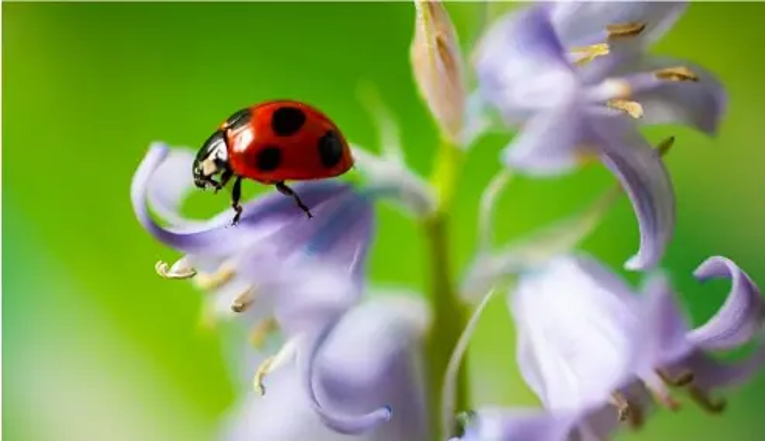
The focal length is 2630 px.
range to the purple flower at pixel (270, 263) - 11.9 centimetres
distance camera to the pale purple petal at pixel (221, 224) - 11.8 centimetres
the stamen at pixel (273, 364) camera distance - 11.8 centimetres
